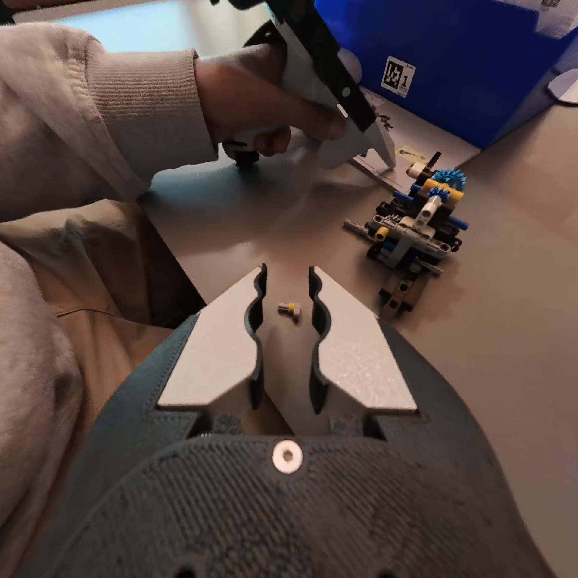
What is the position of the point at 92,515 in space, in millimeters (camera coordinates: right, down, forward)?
(-35, 40, 43)

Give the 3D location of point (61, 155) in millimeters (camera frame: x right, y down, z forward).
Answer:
(-164, -96, 175)

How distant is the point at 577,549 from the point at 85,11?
913 mm

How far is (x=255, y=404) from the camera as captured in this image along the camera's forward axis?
7.7cm

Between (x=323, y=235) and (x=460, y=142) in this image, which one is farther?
(x=460, y=142)

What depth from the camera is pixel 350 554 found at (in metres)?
0.04

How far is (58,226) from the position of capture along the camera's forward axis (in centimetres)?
26.2

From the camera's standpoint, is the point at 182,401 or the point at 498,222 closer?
the point at 182,401

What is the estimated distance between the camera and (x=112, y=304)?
240 mm

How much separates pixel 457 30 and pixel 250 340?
0.34 meters

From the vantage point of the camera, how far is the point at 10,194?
6.98 inches

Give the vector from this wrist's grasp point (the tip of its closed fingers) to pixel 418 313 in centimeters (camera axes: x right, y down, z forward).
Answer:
(9.4, 3.2, 2.3)

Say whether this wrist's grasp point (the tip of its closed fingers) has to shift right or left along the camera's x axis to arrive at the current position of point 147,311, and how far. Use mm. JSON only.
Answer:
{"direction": "left", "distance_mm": 161}

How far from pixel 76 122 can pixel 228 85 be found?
103 millimetres

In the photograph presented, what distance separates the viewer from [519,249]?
20.5 centimetres

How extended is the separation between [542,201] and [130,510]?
35.5 cm

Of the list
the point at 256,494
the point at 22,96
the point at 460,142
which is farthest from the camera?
the point at 460,142

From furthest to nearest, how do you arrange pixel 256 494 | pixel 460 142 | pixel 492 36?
pixel 460 142
pixel 492 36
pixel 256 494

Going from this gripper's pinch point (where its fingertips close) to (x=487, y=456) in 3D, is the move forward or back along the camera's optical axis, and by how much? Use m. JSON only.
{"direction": "back", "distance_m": 0.099}

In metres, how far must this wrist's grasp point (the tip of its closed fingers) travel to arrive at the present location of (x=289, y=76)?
0.14

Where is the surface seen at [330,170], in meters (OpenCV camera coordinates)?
(0.043, -0.124, 0.253)

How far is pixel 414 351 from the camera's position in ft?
0.26

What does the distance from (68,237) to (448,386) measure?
1.135 ft

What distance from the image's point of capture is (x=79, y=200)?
203 mm

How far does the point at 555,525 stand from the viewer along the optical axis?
120mm

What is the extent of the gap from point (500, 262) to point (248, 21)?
60.3cm
